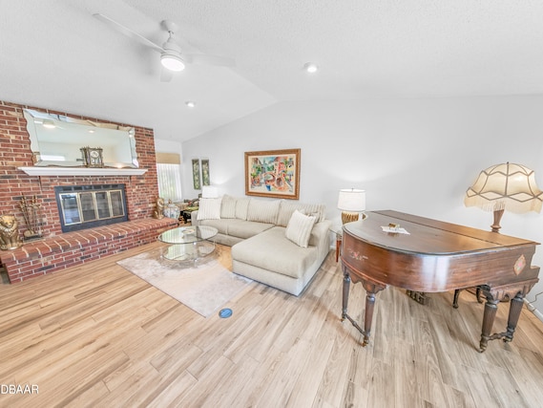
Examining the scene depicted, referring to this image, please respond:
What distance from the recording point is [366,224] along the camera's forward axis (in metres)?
1.90

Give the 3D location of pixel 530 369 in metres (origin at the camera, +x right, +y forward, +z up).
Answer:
(1.83, 1.44, -1.17)

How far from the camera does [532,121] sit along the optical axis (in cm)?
215

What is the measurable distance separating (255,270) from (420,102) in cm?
303

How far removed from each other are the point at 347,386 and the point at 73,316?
2.47m

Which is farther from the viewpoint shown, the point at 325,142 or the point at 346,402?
the point at 325,142

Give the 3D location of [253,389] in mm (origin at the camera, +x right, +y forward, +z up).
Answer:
(-122, 1278, -1211)

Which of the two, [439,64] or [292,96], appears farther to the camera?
[292,96]

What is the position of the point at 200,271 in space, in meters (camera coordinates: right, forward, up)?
(-0.98, 2.66, -0.93)

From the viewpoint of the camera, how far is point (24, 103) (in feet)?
8.51

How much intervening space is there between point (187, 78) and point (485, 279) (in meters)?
3.48

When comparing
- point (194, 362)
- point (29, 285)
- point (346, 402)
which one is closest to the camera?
point (346, 402)

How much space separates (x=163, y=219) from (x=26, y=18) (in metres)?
3.22

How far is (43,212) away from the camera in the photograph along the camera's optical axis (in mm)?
2906

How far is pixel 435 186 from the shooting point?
2631 millimetres

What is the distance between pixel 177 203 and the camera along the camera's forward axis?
510cm

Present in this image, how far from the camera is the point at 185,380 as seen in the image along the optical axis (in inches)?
51.9

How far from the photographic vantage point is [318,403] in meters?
1.21

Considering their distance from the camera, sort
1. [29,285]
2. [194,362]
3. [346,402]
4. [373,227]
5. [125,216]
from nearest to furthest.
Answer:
[346,402], [194,362], [373,227], [29,285], [125,216]

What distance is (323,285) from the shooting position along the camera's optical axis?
246 centimetres

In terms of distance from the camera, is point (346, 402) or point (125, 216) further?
point (125, 216)

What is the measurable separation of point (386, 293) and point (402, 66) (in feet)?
7.91

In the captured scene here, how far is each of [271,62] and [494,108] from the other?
2.56 m
